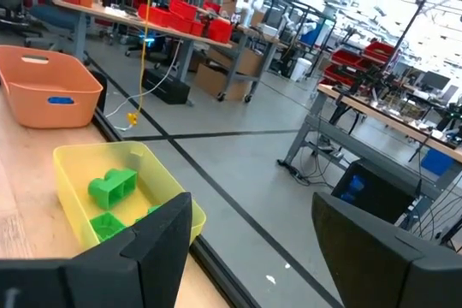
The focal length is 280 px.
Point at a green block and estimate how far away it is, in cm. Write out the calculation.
Pixel: (109, 189)
Endpoints: (94, 199), (135, 171)
Size in the image = sqrt((135 - 94)^2 + (199 - 171)^2) = 50 px
True size: about 6.7 cm
Distance = focal length * true size / size in the image = 280 * 6.7 / 50 = 37.5 cm
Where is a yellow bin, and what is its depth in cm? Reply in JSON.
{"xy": [83, 162], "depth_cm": 37.3}
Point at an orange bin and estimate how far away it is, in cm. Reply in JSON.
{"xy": [70, 95], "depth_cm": 46.0}
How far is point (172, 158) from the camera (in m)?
2.121
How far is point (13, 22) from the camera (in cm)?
308.1
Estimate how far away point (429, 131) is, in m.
2.070
